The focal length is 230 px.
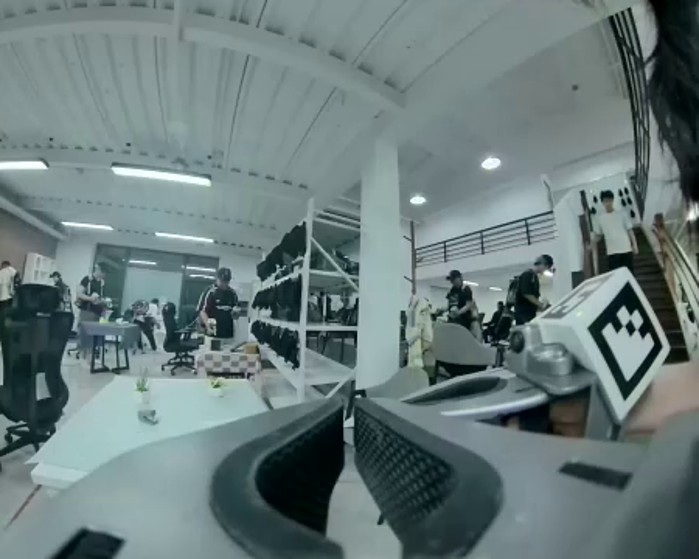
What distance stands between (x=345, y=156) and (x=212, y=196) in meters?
2.440

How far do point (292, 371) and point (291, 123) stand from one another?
239.3 cm

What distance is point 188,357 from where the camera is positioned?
12.325 ft

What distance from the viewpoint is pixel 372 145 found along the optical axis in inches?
76.78

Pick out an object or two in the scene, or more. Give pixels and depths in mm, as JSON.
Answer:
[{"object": "stapler", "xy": [148, 416], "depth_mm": 490}]

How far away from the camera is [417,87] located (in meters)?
1.551

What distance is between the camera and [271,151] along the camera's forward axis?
248.4 centimetres

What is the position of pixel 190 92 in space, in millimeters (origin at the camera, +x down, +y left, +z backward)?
(-1700, 1423, -1519)

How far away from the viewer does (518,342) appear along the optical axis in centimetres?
16.8

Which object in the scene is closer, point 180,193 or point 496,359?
point 496,359

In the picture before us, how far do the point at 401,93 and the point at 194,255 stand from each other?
214.23 inches

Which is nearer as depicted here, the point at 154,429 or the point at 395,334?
the point at 154,429

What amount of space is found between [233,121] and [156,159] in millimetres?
1374

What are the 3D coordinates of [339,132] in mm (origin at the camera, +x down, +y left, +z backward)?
(-1542, 100, -2216)

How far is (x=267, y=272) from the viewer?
289.4 cm

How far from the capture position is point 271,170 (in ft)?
9.344

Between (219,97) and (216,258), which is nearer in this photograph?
(219,97)

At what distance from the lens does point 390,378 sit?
1513mm
